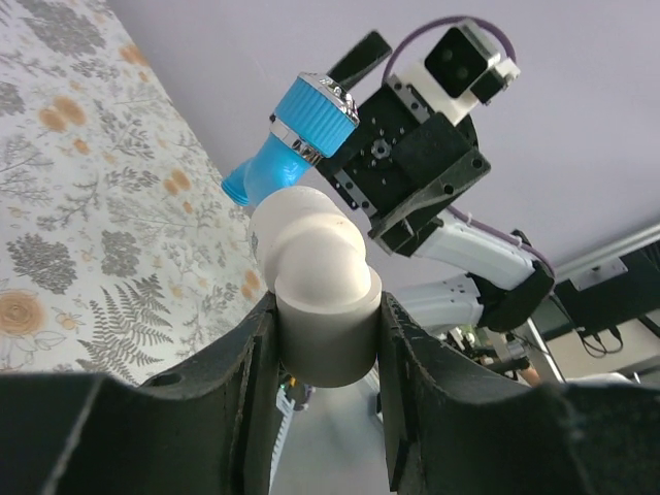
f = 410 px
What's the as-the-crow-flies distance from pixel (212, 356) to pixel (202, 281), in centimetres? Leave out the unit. 51.2
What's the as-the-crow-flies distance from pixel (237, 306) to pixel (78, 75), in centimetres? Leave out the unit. 38.8
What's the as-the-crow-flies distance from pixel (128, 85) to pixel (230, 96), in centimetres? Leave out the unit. 19.4
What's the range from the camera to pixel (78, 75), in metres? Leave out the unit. 0.543
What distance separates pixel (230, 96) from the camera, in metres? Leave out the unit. 0.782
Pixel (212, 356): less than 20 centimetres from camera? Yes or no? Yes.
